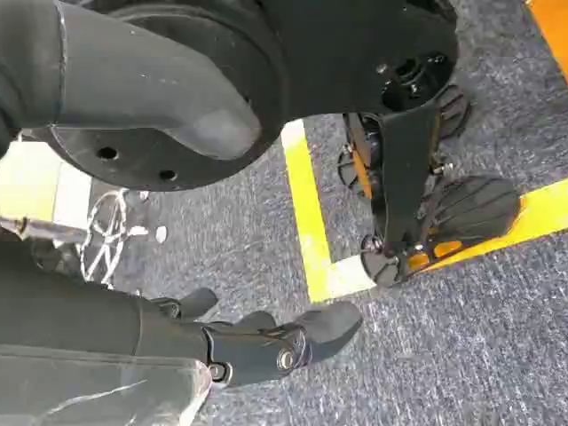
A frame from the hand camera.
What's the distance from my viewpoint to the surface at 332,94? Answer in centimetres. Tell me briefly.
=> The surface at 332,94 appears at a camera distance of 26.8cm.
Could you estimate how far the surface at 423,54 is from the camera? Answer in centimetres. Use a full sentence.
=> The estimated depth of the surface at 423,54 from the camera is 27.0cm.
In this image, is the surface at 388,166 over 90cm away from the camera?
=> no
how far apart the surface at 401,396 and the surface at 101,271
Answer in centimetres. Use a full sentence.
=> Measured point to point, the surface at 401,396 and the surface at 101,271 are 109.5cm apart.
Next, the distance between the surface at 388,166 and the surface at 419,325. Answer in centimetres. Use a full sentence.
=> Taking depth into account, the surface at 388,166 and the surface at 419,325 are 36.2cm apart.
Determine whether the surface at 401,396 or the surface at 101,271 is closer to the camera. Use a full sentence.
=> Looking at the surface at 401,396 and the surface at 101,271, the camera sits closer to the surface at 401,396.
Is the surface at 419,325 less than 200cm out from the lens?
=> yes
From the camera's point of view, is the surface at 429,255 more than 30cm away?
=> yes
